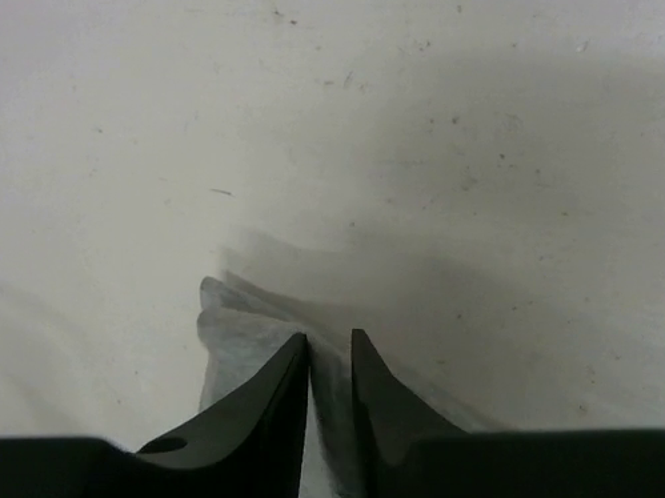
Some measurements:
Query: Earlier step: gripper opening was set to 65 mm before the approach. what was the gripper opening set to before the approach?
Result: The gripper opening was set to 65 mm.
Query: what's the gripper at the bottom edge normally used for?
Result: Grasping and picking things up
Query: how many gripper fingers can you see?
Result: Two
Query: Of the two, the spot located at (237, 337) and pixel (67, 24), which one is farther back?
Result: Pixel (67, 24)
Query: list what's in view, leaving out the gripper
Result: A piece of gray, fabric-like material and the scuffed off-white surface it's on.
